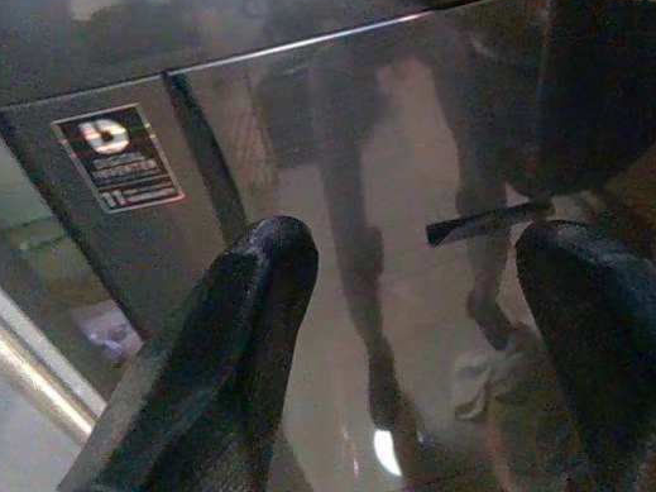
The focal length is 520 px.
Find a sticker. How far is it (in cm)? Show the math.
Pixel: (111, 144)
Edge pixels: (94, 112), (141, 206)
Size in pixels = √((141 - 94)² + (206 - 112)²) = 105 px
Real size ≈ 5.6 cm
Distance from the camera = focal length · real size / size in pixels = 520 · 5.6 / 105 = 27.7 cm
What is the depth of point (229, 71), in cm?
25.2
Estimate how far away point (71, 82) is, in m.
0.242
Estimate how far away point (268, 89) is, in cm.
26.0
